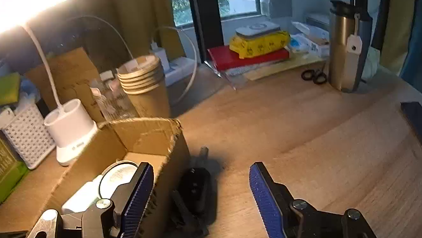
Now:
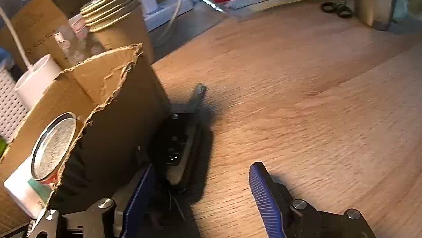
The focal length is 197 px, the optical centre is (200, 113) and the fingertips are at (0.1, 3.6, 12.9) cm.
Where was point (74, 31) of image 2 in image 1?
[109, 88]
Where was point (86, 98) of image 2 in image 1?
[121, 145]
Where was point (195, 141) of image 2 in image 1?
[209, 182]
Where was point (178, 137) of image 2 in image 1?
[198, 183]
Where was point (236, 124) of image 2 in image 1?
[233, 171]
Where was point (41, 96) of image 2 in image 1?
[88, 140]
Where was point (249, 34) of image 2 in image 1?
[243, 102]
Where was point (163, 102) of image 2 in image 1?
[187, 159]
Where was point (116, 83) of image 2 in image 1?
[160, 144]
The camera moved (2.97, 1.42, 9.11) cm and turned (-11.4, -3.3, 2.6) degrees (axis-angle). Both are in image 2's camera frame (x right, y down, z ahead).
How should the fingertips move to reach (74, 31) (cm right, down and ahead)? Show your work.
Match in image 1: (109, 88)
Lens distortion: too large to triangulate
Estimated depth ≈ 19.7 cm
Right of the camera ≈ -16.1 cm
Down from the camera ≈ -10.4 cm
From the fingertips = (right, down, depth) - fingertips = (-16.1, -10.4, 19.7) - (0.1, 3.6, 12.9) = (-16.2, -14.0, 6.8) cm
Would closing now pinch that exact spot? no
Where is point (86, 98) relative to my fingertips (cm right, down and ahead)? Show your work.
Match in image 1: (121, 145)
Lens distortion: too large to triangulate
Estimated depth ≈ 20.7 cm
Right of the camera ≈ -13.7 cm
Down from the camera ≈ -1.8 cm
From the fingertips = (right, down, depth) - fingertips = (-13.7, -1.8, 20.7) - (0.1, 3.6, 12.9) = (-13.8, -5.4, 7.8) cm
Would closing now pinch that exact spot? no
